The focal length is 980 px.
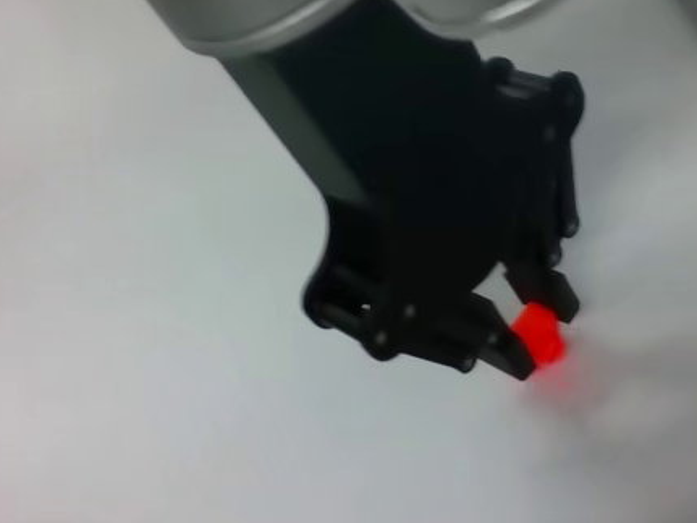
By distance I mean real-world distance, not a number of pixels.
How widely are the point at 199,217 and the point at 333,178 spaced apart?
7.82 inches

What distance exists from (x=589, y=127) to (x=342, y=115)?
0.189m

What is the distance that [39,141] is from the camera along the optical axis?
0.450m

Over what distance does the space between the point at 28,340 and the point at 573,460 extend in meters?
0.215

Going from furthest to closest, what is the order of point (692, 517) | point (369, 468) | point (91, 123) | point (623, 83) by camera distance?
point (91, 123)
point (623, 83)
point (369, 468)
point (692, 517)

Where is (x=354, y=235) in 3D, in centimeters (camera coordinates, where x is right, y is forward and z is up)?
(0.1, 21.4, 0.6)

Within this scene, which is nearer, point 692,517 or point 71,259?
point 692,517

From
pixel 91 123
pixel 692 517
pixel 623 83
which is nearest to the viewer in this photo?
pixel 692 517

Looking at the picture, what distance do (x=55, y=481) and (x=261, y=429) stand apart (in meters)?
0.076

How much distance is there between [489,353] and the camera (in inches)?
10.29

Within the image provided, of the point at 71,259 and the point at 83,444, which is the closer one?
the point at 83,444

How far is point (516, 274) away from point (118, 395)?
157mm

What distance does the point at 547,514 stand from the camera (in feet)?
0.907

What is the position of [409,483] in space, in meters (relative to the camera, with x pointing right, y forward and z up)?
(0.019, 0.295, -0.067)

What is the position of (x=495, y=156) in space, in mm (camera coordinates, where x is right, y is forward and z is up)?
(31, 207, 22)

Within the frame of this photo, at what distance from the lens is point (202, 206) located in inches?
15.40

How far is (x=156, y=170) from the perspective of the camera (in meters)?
0.412

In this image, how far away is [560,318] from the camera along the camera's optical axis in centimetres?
30.0

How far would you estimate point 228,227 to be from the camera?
38.0 cm

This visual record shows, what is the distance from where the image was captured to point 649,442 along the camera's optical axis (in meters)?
0.278

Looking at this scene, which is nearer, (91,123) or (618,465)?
(618,465)

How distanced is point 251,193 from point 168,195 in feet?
0.125

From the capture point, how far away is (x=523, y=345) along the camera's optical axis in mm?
276
